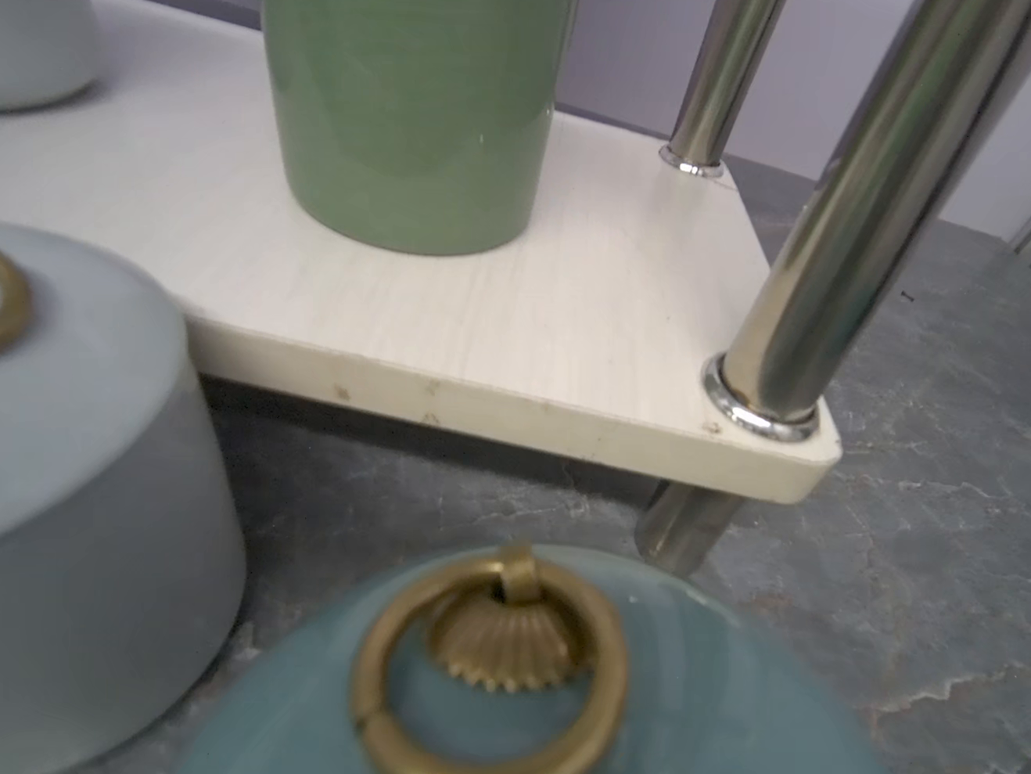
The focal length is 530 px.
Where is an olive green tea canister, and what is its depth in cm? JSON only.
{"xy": [412, 66], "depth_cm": 11.9}
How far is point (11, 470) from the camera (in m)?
0.067
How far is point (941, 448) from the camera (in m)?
0.256
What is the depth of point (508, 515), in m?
0.179
